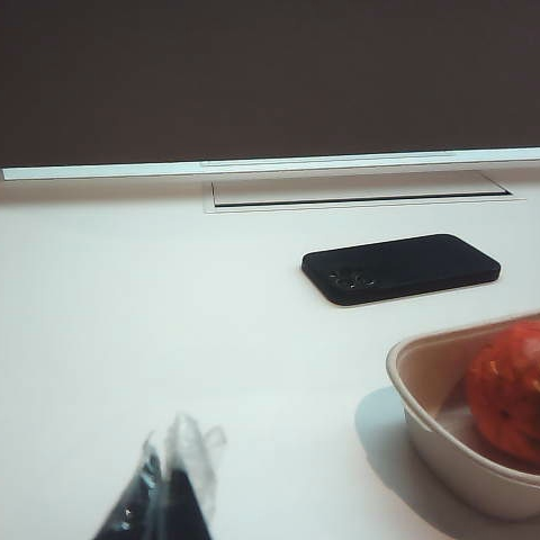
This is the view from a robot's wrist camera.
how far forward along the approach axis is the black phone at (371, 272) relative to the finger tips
approx. 333 mm
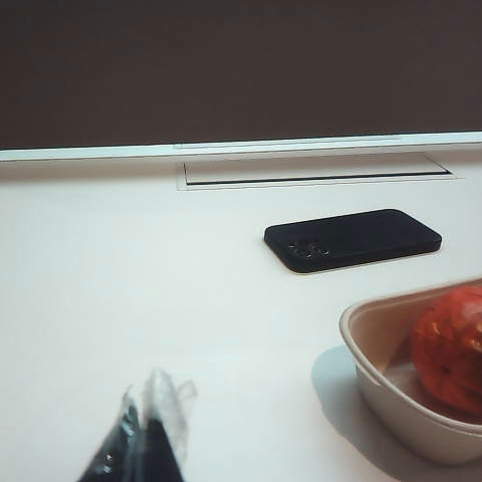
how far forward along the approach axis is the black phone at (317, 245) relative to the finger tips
approx. 331 mm
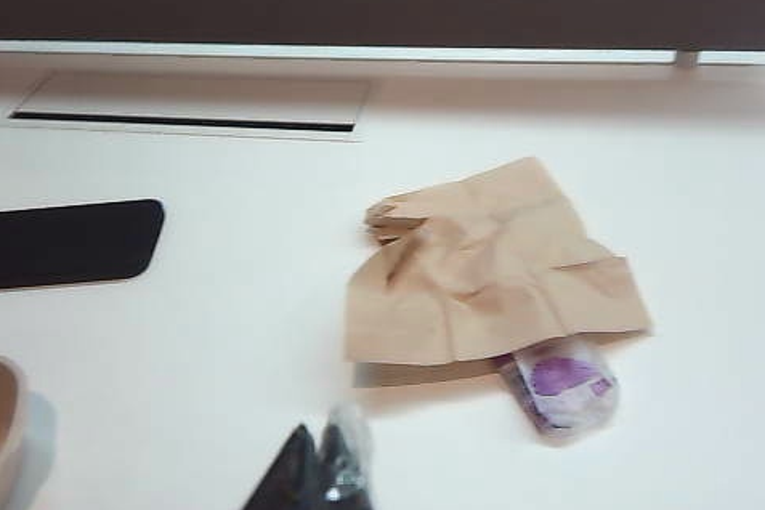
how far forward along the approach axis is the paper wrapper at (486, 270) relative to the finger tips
approx. 320 mm
